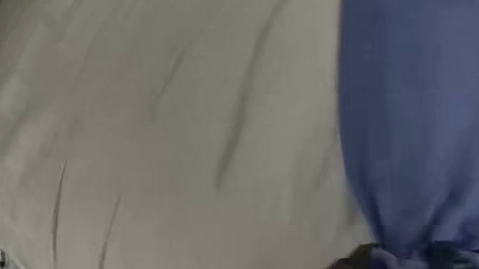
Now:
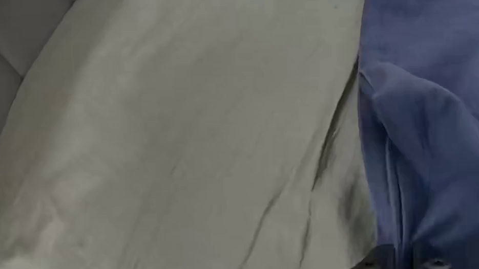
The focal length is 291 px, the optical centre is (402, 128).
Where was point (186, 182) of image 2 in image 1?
out of view
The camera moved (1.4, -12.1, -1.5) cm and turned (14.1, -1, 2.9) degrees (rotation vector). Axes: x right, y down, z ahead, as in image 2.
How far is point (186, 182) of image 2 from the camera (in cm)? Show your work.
Same point in image 1: out of view, so can't triangulate
Depth by eye ~ 16.6 cm
